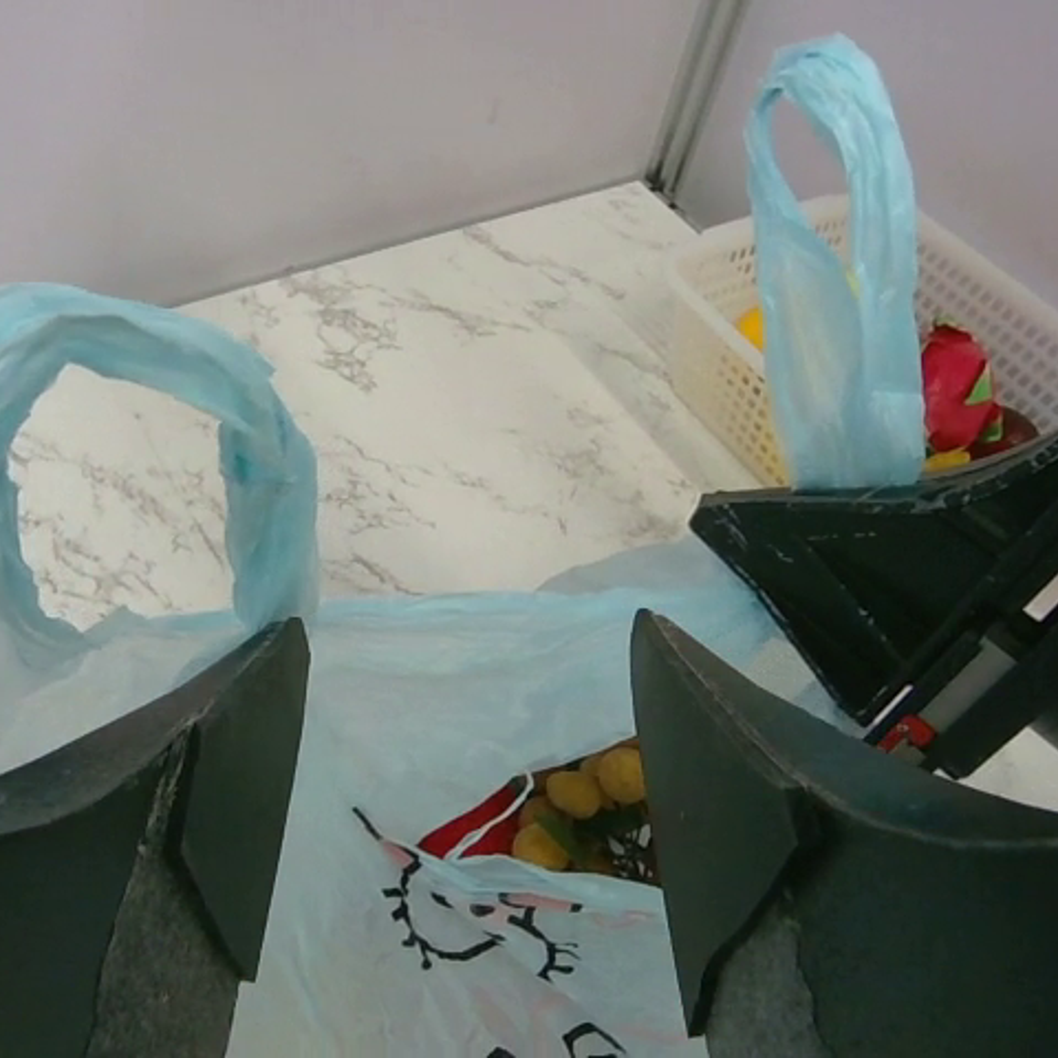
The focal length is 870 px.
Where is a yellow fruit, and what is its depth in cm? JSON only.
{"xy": [622, 770], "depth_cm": 36.6}
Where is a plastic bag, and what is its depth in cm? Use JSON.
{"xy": [843, 331], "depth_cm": 21.2}
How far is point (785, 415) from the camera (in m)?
0.22
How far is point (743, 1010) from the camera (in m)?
0.09
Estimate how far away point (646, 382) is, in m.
0.66
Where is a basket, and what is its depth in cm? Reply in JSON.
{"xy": [1052, 369], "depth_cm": 61.5}
